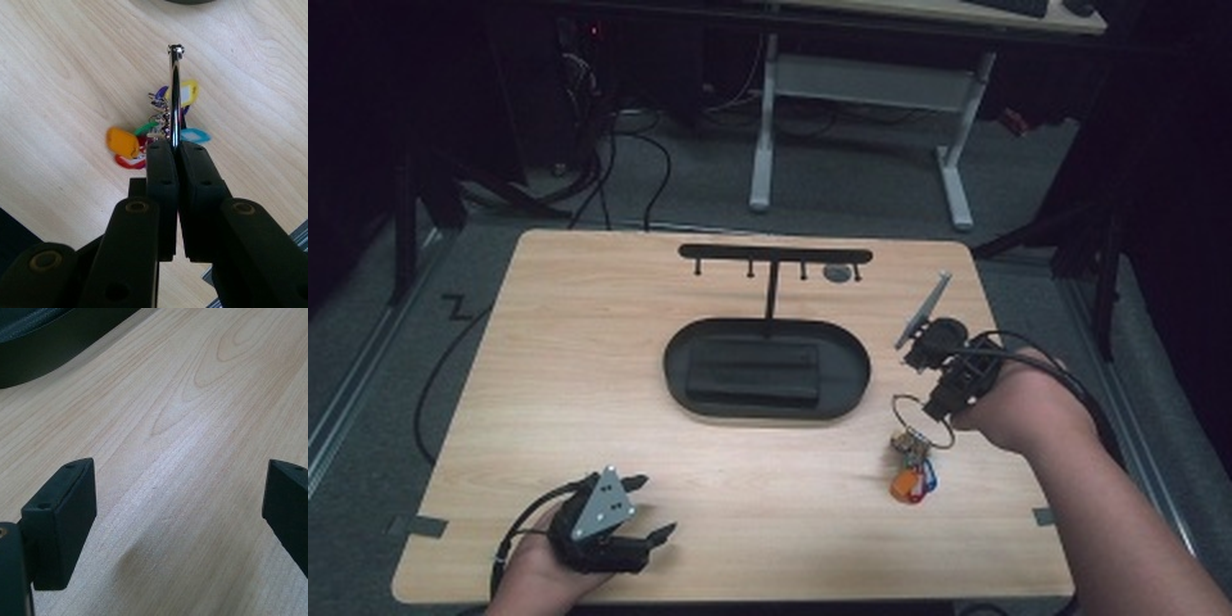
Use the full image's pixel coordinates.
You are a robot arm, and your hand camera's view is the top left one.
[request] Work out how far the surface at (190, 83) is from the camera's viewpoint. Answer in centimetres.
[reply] It's roughly 25.6 cm from the lens.
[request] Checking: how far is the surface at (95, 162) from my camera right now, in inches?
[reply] The depth is 10.4 in.
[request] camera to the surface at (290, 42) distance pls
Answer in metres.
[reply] 0.259 m.
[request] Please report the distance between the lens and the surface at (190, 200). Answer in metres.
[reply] I'd estimate 0.079 m.
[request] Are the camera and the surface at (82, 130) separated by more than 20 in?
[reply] Nope
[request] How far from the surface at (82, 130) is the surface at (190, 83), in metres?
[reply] They're about 0.108 m apart.
